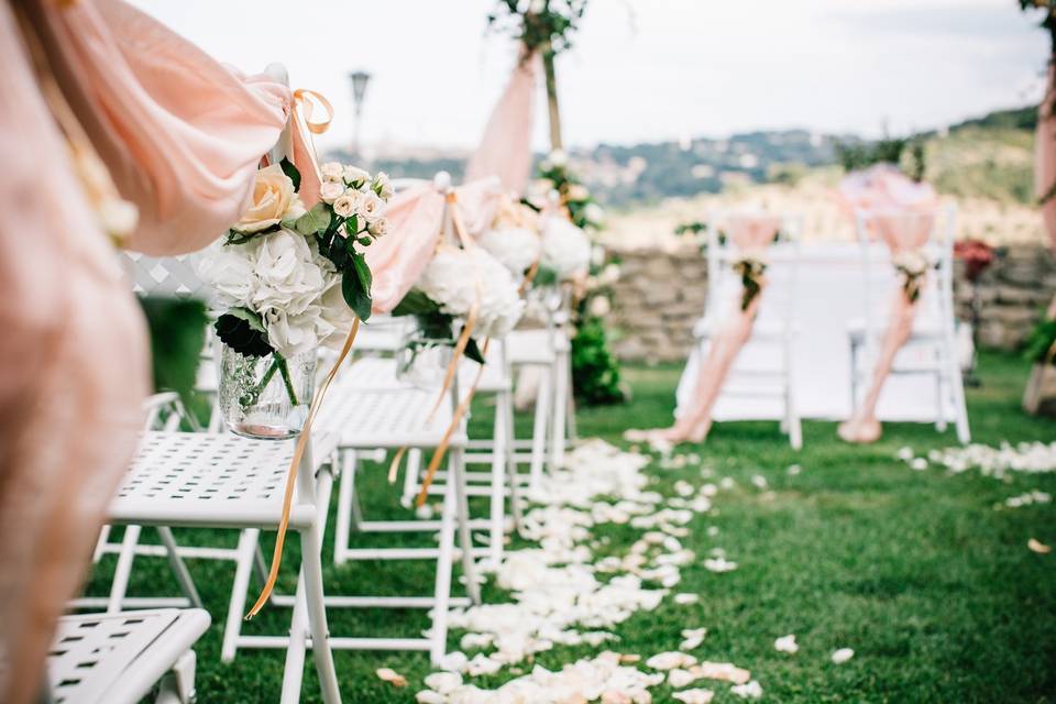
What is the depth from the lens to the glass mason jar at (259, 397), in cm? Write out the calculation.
Opposite edges: (218, 390), (314, 390)
Physical size across the line of sight ≈ 17.9 cm
Size in the image = 314 − 218 = 96 px
Focal length ≈ 950 px
Depth = focal length × physical size ÷ size in the image = 950 × 17.9 ÷ 96 = 177.1 cm
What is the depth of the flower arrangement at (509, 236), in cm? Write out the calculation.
Opposite edges: (531, 207), (501, 263)
Physical size across the line of sight ≈ 22.6 cm
Size in the image = √((531 − 501)² + (263 − 207)²) = 64 px
Depth = focal length × physical size ÷ size in the image = 950 × 22.6 ÷ 64 = 335.5 cm
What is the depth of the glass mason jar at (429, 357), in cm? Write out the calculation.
Opposite edges: (425, 316), (426, 390)
Physical size across the line of sight ≈ 21.4 cm
Size in the image = √((426 − 425)² + (390 − 316)²) = 74 px
Depth = focal length × physical size ÷ size in the image = 950 × 21.4 ÷ 74 = 274.7 cm
